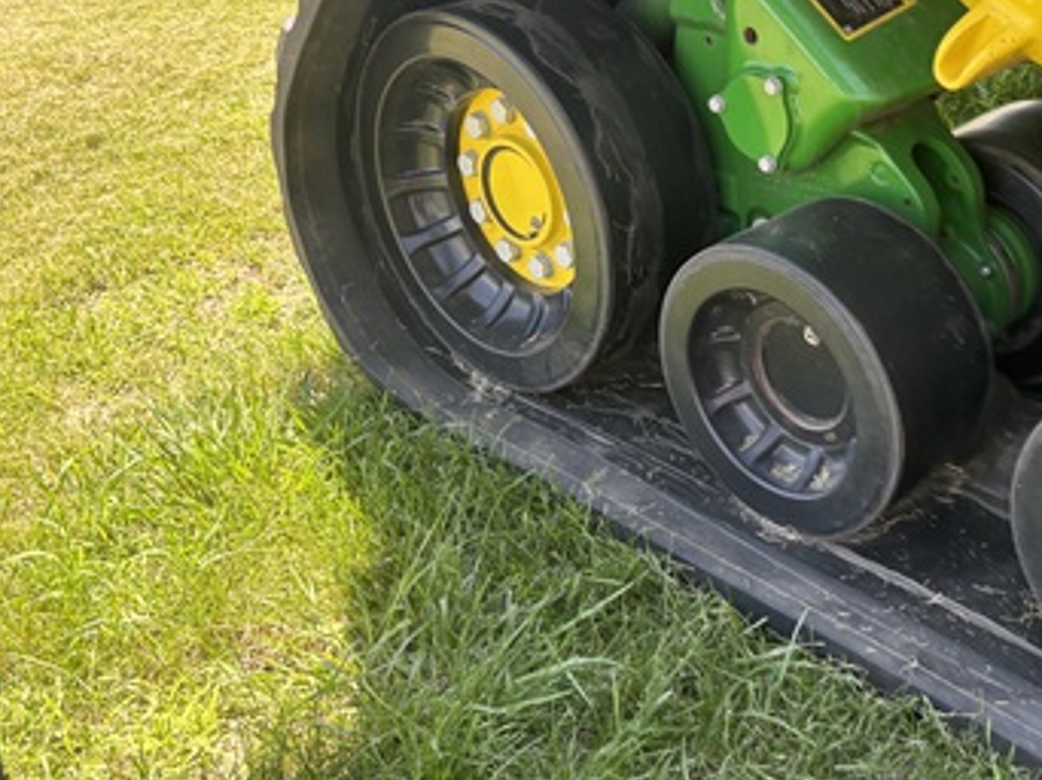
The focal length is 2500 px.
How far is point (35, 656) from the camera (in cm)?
248.5
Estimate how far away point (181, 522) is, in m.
2.681
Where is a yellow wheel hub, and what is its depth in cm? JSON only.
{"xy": [513, 193], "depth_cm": 274.2}
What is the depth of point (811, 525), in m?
2.458
